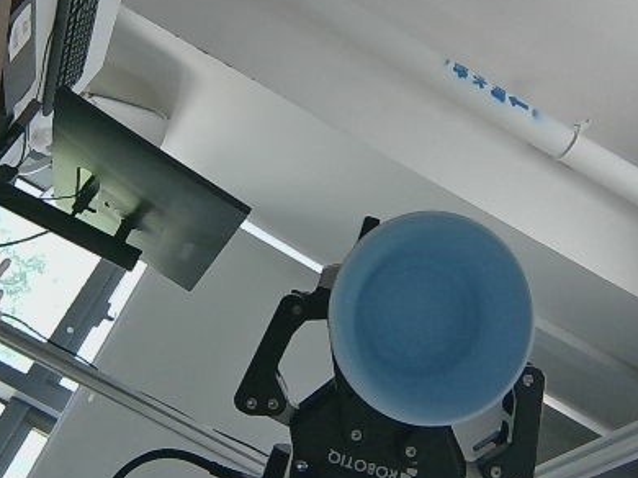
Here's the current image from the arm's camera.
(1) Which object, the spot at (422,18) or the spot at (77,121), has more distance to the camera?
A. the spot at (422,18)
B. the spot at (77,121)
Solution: A
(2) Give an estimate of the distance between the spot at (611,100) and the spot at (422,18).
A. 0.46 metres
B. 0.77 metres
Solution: B
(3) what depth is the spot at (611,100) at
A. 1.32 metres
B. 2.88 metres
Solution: B
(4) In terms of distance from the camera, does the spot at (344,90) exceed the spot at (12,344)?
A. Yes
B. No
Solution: A
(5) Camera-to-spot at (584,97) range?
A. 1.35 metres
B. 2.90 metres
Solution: B
